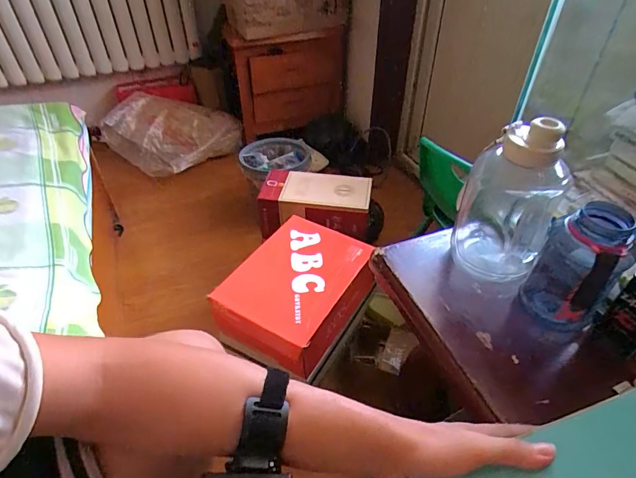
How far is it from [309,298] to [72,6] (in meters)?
1.460

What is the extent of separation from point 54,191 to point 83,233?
12.0 cm

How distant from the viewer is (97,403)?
0.293 meters

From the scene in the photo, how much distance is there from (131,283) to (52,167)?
0.439 metres

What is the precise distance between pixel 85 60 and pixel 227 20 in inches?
27.09

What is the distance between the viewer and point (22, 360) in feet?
0.827

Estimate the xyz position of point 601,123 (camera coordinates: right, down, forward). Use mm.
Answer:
(461, -188, 647)

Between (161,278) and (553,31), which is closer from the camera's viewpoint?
(553,31)

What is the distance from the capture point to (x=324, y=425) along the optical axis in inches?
12.81

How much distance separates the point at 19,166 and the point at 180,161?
681 millimetres

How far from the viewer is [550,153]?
480 mm

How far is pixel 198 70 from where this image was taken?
1.767 meters

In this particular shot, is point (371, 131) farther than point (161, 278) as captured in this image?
Yes

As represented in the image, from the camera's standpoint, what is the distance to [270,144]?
1399mm

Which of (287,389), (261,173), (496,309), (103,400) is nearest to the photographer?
(103,400)

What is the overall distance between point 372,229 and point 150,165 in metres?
0.956

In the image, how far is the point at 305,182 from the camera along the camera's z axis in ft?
3.303

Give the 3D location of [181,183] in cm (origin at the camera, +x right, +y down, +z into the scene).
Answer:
(-56.4, -22.9, 164.1)

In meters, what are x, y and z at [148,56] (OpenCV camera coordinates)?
(-0.746, -0.802, 1.747)

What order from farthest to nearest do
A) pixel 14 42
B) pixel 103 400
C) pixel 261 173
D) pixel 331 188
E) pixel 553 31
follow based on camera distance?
1. pixel 14 42
2. pixel 261 173
3. pixel 331 188
4. pixel 553 31
5. pixel 103 400

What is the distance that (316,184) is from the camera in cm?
100.3

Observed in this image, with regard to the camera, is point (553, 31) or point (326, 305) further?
point (326, 305)

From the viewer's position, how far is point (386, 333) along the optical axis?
1003 millimetres
